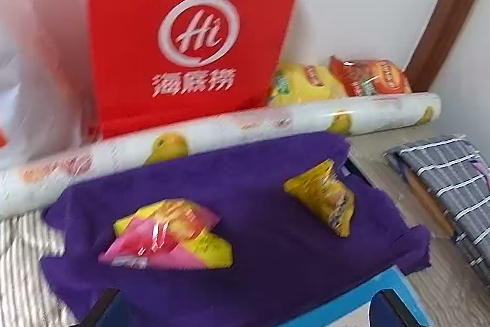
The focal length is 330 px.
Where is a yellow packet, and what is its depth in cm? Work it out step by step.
Location: (323, 196)
Edges: (313, 213), (341, 180)
Span in the image = √((341 - 313)² + (213 - 180)²) = 43 px
Physical span ≈ 4.9 cm
Distance from the camera = focal length · physical span / span in the image = 330 · 4.9 / 43 = 37.6 cm
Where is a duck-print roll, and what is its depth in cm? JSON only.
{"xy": [171, 148], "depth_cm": 33.6}
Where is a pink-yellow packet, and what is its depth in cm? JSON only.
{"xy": [166, 238], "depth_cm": 25.5}
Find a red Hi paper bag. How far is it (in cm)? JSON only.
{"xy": [193, 25], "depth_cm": 29.3}
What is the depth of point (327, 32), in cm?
51.5
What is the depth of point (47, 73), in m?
0.263
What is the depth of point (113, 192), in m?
0.314
